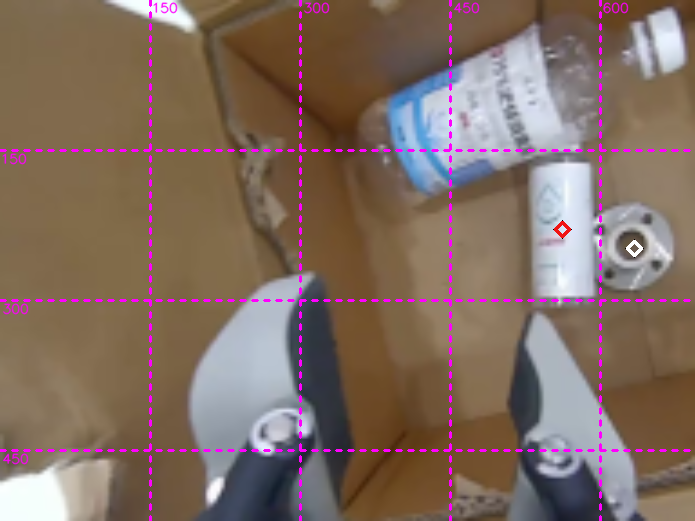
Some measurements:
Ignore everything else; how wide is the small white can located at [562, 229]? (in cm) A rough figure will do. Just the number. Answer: 4
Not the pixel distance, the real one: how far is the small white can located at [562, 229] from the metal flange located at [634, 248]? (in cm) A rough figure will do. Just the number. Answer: 6
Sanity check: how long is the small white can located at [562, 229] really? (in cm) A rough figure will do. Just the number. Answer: 9
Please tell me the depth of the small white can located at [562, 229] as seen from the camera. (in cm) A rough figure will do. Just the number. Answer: 30
